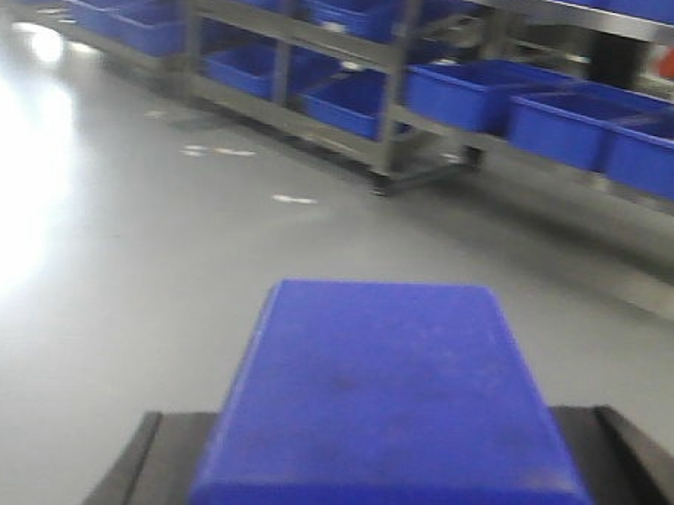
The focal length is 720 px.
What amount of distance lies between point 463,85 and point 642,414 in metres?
1.160

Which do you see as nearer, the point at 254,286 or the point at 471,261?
the point at 254,286

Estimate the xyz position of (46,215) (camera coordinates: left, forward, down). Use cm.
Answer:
(90.0, 231.7, -11.4)

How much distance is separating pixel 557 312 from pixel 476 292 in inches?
83.87

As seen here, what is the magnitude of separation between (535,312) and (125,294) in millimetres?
1171

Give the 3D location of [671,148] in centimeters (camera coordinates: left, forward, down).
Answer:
(-92.0, 195.6, -28.7)

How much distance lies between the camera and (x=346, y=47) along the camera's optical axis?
8.767ft

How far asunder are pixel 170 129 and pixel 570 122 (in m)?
1.724

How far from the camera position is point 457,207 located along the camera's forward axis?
278.0 cm

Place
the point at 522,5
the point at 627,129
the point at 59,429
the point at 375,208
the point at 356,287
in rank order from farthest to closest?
the point at 375,208
the point at 522,5
the point at 627,129
the point at 59,429
the point at 356,287

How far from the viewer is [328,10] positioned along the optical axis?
270.9 cm

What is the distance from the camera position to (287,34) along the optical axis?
2.843 metres

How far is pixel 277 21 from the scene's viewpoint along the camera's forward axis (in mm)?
2860

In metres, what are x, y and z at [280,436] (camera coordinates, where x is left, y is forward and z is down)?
(0.006, 0.083, 0.021)

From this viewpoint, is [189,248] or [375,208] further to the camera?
[375,208]

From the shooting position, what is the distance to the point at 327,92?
2923 mm

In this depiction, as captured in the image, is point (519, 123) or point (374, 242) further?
point (374, 242)

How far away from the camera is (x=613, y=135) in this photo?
2062 millimetres

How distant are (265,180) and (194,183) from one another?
268mm

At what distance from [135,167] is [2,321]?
1029 millimetres

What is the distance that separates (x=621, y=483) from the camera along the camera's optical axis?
9.4cm

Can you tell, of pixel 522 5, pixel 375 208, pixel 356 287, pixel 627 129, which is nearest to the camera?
pixel 356 287

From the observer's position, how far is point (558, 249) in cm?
253.5
